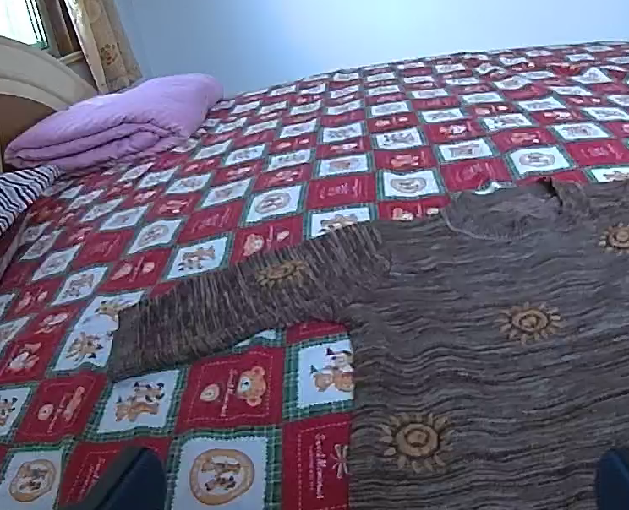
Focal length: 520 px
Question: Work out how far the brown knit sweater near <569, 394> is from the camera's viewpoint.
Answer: ~328 mm.

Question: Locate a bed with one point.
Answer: <239, 487>

